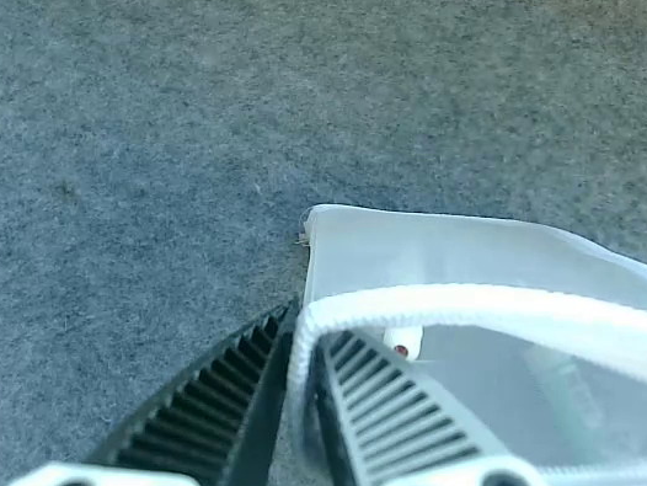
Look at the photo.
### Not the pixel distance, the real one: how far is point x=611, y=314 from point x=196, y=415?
approx 0.084 meters

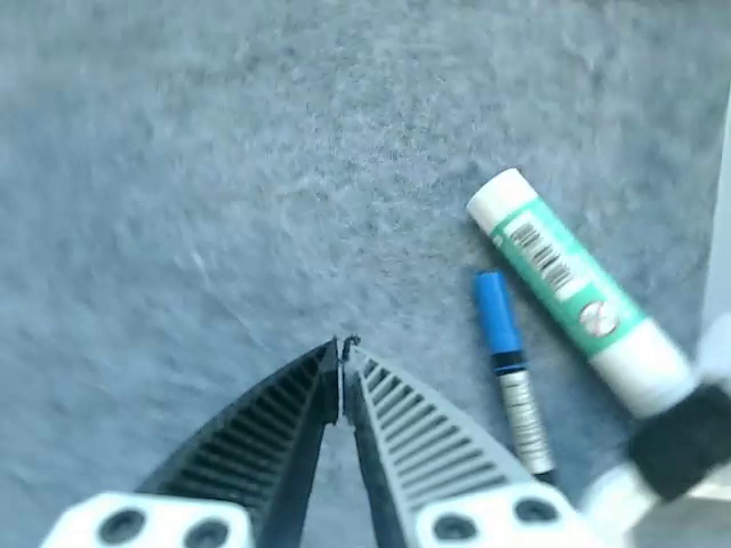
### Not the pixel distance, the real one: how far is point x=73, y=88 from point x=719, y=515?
approx 0.255 meters

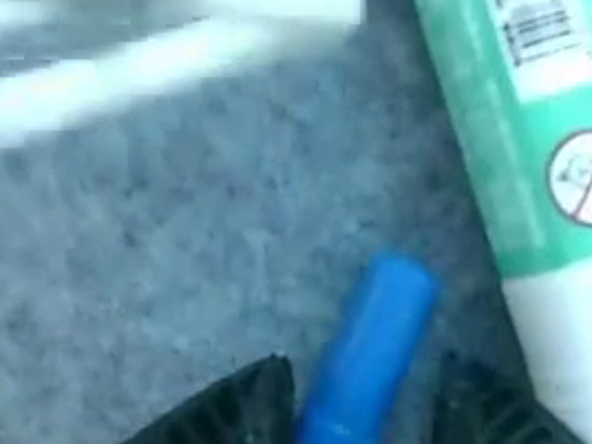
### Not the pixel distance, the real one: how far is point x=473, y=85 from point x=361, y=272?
approx 0.029 meters

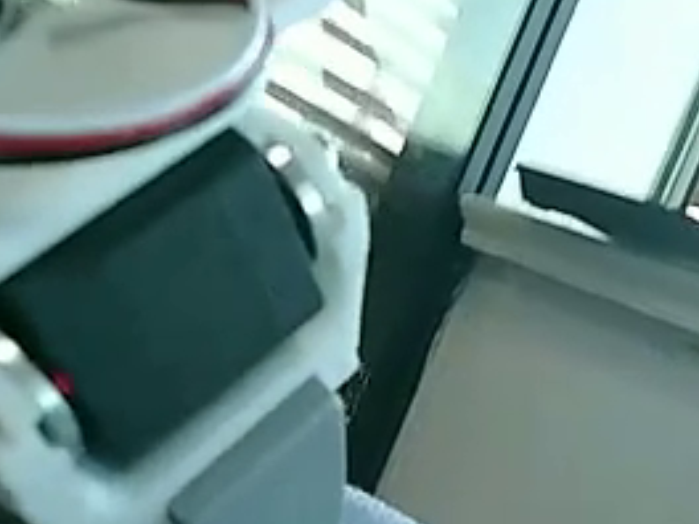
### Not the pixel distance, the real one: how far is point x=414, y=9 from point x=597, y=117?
approx 0.151 meters

